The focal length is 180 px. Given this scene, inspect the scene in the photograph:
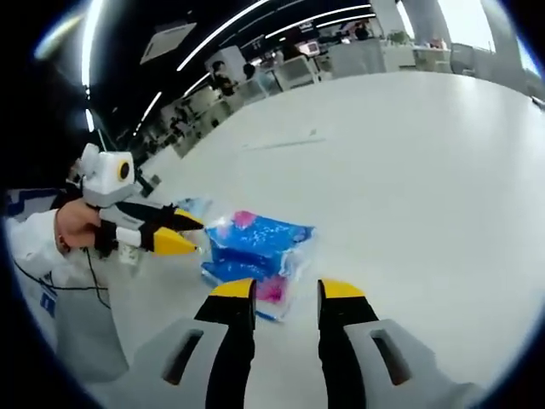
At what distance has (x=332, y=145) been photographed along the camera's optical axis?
298 mm

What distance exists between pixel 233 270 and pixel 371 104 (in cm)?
45.3

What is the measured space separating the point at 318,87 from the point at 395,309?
824mm

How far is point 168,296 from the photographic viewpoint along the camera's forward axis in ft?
0.69

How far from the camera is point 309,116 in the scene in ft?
1.45

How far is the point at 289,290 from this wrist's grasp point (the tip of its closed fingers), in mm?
35

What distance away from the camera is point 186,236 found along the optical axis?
29.2cm

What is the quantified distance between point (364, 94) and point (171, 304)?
26.12 inches

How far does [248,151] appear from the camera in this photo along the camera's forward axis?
0.44 m

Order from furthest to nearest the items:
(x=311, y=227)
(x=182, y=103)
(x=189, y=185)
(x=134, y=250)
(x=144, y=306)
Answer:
(x=182, y=103) → (x=189, y=185) → (x=134, y=250) → (x=144, y=306) → (x=311, y=227)

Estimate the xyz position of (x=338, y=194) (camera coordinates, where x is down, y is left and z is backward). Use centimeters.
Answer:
(-0.6, -7.1, -21.6)

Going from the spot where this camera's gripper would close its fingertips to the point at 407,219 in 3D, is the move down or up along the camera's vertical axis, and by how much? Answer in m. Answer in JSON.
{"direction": "up", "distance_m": 0.035}

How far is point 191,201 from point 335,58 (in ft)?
4.80

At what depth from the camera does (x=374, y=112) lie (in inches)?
12.82

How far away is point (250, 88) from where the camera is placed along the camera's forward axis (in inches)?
95.61

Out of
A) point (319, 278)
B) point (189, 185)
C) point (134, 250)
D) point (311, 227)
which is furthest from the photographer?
point (189, 185)

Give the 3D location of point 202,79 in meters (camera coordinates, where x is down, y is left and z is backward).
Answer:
(-3.571, 2.355, -4.092)

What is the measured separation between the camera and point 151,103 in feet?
12.21

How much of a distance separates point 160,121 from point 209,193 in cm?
557.1

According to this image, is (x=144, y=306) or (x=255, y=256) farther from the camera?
(x=144, y=306)

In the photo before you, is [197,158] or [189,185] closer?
[189,185]

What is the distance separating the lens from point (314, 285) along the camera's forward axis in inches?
5.98

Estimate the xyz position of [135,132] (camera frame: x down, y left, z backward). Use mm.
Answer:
(-1994, 4314, -3740)

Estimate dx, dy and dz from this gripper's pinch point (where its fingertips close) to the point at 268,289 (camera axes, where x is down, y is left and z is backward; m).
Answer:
(0.029, 0.023, -0.027)

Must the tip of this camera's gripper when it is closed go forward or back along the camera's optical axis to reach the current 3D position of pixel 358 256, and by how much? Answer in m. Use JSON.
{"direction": "forward", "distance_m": 0.025}

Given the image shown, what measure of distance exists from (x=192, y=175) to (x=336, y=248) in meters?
0.50
